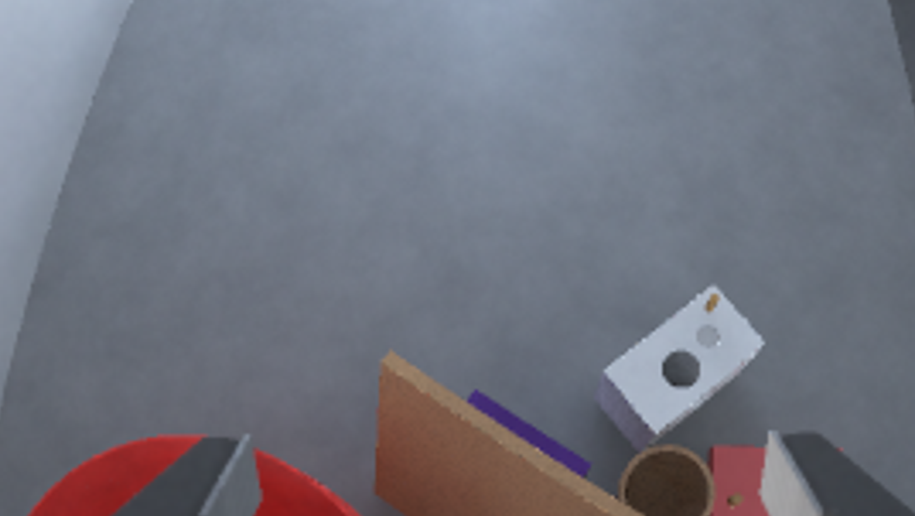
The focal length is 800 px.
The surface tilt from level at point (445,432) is 71 deg.
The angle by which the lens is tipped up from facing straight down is 24 deg.
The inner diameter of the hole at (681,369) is 25 millimeters.
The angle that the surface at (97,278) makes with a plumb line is 90 deg.
